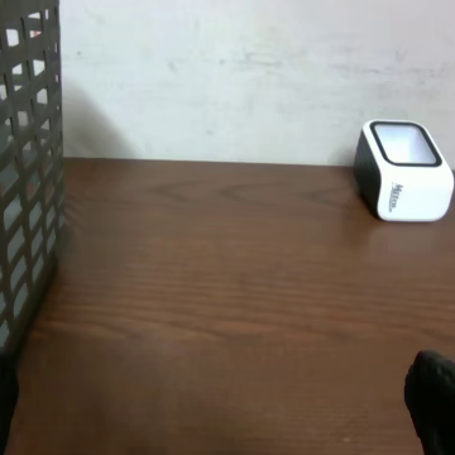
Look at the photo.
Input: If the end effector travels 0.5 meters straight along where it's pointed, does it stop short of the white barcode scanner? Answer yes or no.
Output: no
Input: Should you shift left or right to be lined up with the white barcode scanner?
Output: right
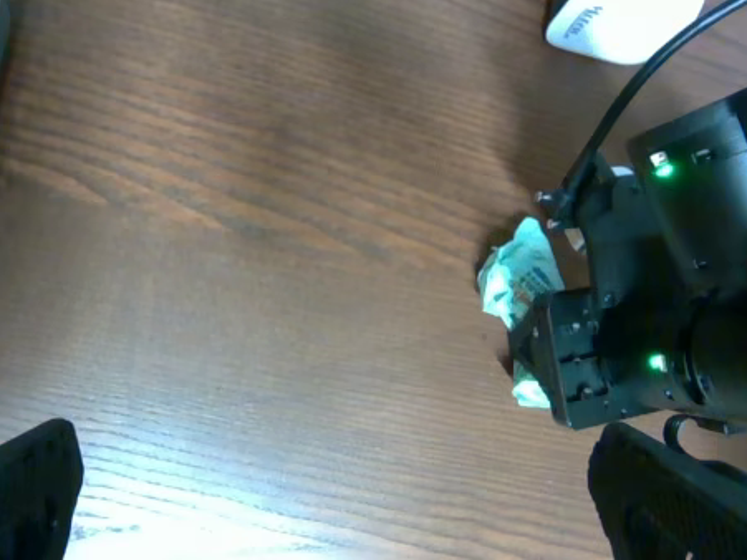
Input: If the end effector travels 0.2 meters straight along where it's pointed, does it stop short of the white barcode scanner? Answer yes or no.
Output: yes
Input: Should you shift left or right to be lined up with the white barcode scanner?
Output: right
